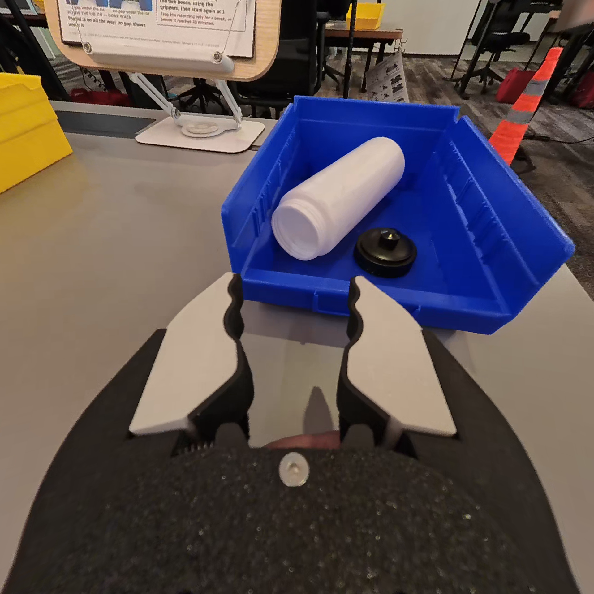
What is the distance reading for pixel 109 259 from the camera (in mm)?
277

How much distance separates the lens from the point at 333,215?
233 mm

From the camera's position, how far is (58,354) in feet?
0.674

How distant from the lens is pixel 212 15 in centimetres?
33.8

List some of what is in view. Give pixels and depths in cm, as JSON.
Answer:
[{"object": "white translucent plastic bottle", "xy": [337, 197], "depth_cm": 24.0}, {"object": "blue plastic bin", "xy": [501, 225], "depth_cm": 19.7}]

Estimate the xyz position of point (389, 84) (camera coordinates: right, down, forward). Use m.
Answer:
(0.679, -1.561, 1.831)

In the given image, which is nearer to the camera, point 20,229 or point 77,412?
point 77,412

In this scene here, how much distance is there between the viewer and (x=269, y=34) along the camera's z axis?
1.117 feet

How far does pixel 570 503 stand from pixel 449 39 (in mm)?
6780

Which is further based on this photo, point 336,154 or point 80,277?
point 336,154

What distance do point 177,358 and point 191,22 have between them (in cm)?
48.9

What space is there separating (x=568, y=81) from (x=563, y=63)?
2.462 m

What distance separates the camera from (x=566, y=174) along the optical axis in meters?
1.894

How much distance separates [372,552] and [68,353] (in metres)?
0.261

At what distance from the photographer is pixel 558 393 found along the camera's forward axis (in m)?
0.193

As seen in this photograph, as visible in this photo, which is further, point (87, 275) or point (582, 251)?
point (582, 251)

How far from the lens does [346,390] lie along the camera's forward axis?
0.071 metres

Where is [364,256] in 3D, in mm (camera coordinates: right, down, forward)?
(71, -42, 261)
